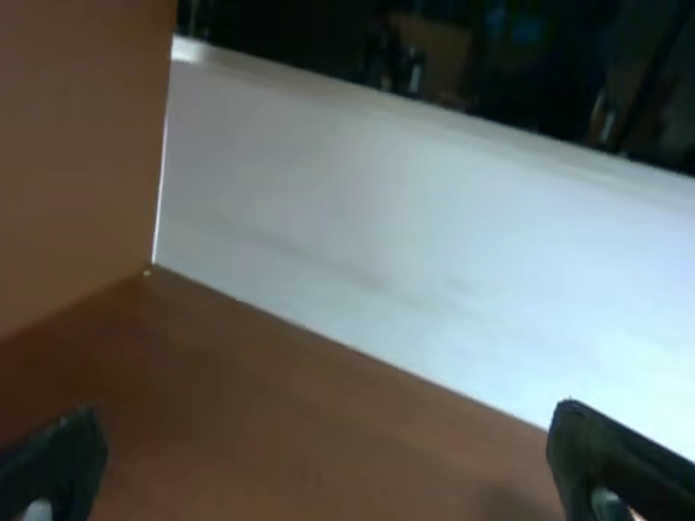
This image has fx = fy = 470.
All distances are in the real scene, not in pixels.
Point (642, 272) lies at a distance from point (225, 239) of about 60.9 centimeters.
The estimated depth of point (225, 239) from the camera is 79.1 centimeters.
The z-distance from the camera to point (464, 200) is 63.6 centimeters.
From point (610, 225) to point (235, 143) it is 53.3 centimeters.
